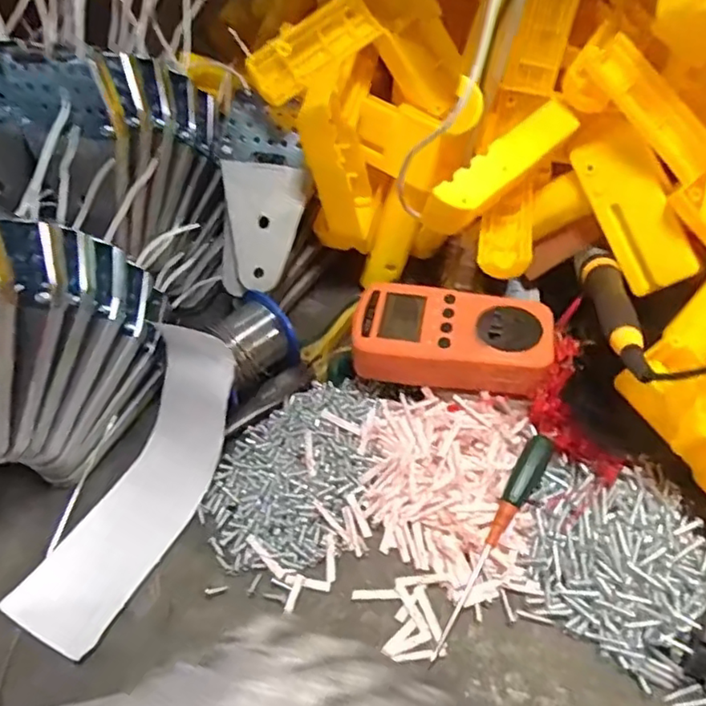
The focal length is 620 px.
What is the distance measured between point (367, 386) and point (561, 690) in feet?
0.706

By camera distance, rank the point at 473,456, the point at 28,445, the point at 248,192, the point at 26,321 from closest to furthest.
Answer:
the point at 26,321
the point at 28,445
the point at 473,456
the point at 248,192

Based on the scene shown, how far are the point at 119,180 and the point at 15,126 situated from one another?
77 mm

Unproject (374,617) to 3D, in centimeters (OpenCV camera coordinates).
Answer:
(1.2, 14.8, 34.7)

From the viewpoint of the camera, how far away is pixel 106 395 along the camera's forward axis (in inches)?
15.49

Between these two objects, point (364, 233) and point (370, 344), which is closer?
point (370, 344)

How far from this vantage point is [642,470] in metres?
0.369

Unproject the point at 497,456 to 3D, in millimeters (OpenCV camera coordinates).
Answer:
(89, 64, 382)

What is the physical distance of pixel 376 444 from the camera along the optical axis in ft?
1.296

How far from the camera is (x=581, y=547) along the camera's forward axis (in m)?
0.353

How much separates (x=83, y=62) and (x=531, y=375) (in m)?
0.316

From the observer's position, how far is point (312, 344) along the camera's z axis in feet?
1.485

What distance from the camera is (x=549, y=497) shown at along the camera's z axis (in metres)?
0.370

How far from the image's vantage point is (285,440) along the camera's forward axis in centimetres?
40.6

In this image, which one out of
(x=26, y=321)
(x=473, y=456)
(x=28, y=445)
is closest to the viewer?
(x=26, y=321)

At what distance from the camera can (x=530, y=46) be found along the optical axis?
0.427 m

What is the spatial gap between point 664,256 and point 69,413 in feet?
1.264

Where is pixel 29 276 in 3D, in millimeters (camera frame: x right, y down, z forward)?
(-168, -40, 323)

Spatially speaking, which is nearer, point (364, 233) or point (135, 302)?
point (135, 302)

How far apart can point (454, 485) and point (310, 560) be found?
98 millimetres

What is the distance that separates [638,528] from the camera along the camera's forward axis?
35.1 centimetres

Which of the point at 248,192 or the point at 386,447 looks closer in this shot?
the point at 386,447

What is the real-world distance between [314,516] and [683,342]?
243 mm
